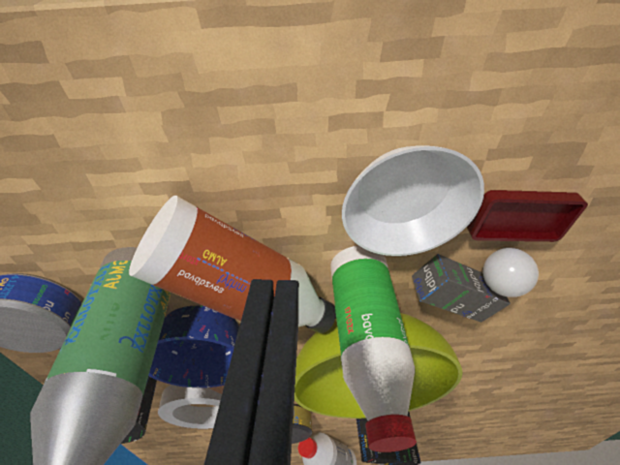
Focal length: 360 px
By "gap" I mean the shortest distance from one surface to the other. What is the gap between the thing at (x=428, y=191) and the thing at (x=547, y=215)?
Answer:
2.0 centimeters.
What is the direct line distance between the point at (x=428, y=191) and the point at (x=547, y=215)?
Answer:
11.0 centimeters.
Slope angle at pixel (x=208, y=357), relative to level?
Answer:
70°.
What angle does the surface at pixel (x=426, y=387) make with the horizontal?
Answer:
79°.
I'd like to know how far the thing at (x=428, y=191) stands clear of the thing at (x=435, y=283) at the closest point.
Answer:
3.8 centimeters.
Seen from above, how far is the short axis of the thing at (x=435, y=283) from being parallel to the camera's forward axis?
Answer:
30°.
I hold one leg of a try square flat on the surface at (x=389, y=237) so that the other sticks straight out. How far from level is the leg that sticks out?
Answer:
31°.
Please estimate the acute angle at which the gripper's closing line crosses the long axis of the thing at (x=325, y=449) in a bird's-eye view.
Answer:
59°.
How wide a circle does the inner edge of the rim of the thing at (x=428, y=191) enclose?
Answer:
9.5 centimeters.
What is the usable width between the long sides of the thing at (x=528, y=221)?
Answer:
3.8 centimeters.
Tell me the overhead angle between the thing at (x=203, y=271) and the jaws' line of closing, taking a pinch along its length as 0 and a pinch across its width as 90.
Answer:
42°.
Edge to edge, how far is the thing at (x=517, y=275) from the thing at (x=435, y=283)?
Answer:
0.4 centimeters.
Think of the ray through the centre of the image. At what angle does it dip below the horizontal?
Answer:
46°.
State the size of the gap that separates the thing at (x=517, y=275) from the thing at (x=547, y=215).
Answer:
0.9 centimeters.
